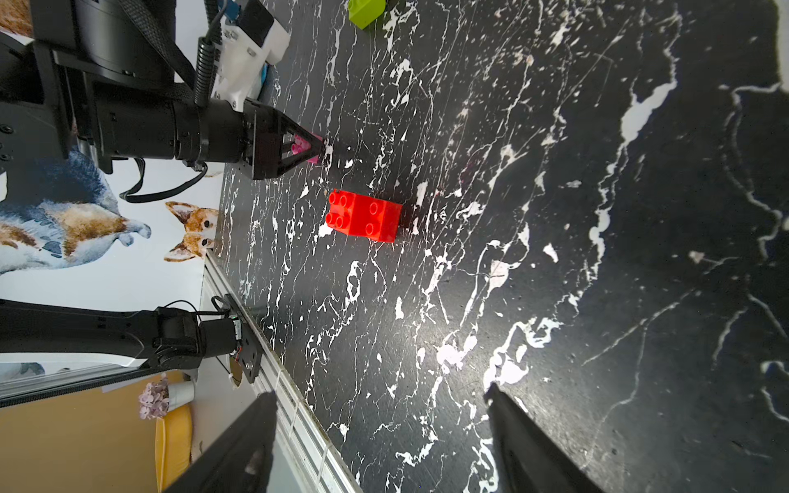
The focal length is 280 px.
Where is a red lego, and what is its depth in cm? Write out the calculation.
Position in the image: (365, 216)
Edges: (330, 209), (398, 224)
Apparent size = √((398 − 330)² + (224 − 209)²) = 70 px
Physical size ≈ 6.0 cm
Depth = focal length × physical size ÷ apparent size = 280 × 6.0 ÷ 70 = 24.0 cm
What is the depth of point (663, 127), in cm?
14.0
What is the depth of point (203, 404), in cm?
71.0
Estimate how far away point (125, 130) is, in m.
0.200
